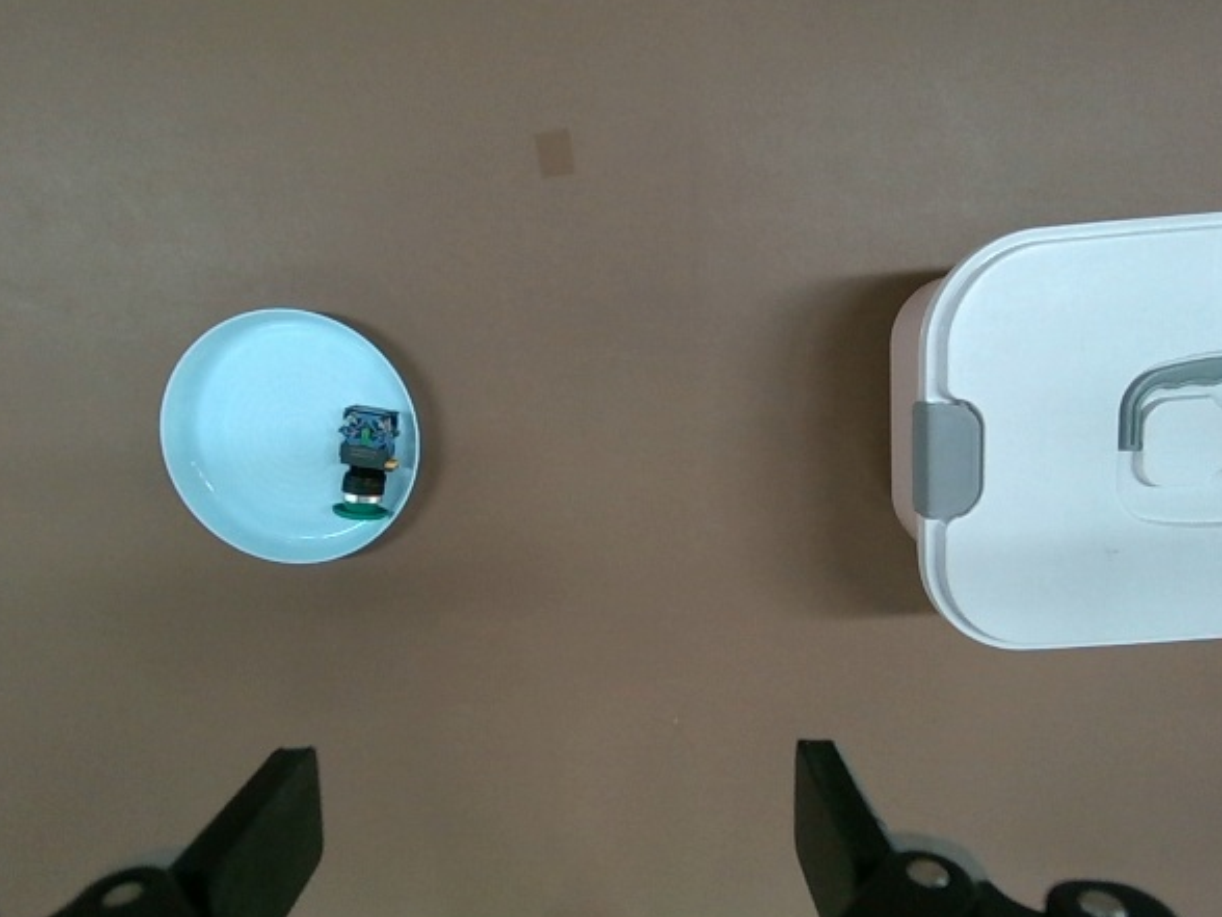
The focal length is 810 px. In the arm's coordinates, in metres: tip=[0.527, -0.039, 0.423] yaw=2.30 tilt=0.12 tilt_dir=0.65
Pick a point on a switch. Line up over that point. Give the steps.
Switch: pixel (368, 456)
Where the gripper would land: (604, 416)
Offset right in the picture ≈ -0.165 m
Offset up in the picture ≈ -0.019 m
Picture right, in the arm's axes = (cos(yaw), sin(yaw)) = (cos(2.30), sin(2.30)) = (-0.666, 0.746)
Picture up, in the arm's axes = (-sin(yaw), cos(yaw)) = (-0.746, -0.666)
Move = offset right × picture right + offset up × picture up = -0.165 × (-0.666, 0.746) + (-0.019) × (-0.746, -0.666) = (0.124, -0.110) m
Target = tip + move = (0.527, -0.039) + (0.124, -0.110) = (0.651, -0.149) m
Length of the move = √(0.124² + (-0.110)²) = 0.166 m
Lined up before moving (within 0.02 m)? 0.166 ≥ 0.02, so no
